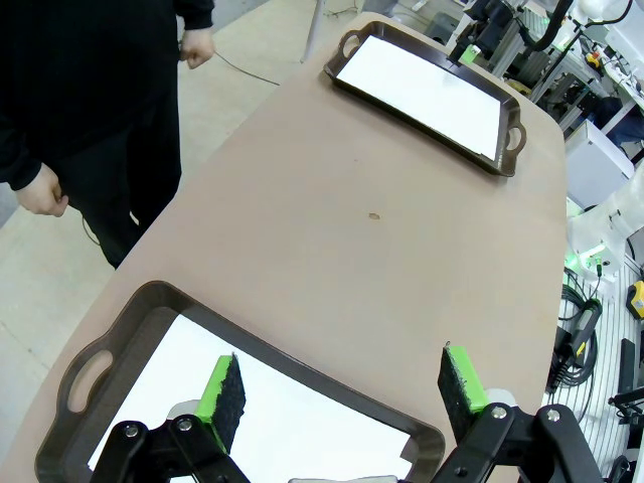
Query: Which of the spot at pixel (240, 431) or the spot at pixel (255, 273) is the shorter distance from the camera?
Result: the spot at pixel (240, 431)
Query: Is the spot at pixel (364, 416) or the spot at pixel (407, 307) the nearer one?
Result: the spot at pixel (364, 416)
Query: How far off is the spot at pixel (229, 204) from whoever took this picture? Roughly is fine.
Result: 46 centimeters
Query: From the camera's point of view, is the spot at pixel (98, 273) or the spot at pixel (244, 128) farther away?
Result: the spot at pixel (98, 273)
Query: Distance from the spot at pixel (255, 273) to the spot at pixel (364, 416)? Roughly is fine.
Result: 21 centimeters
